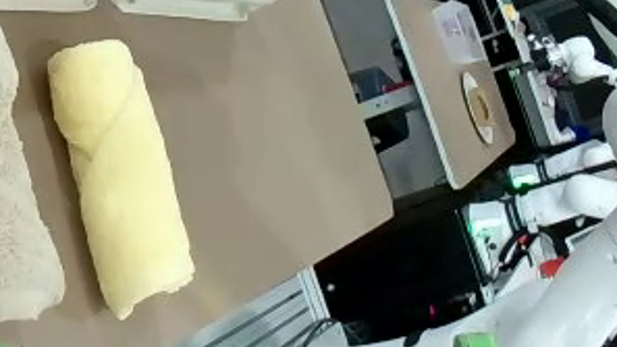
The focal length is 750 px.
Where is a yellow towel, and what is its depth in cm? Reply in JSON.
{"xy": [98, 94], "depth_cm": 58.6}
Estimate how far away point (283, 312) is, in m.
1.11
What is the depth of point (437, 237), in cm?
196.6
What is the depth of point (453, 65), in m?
2.36
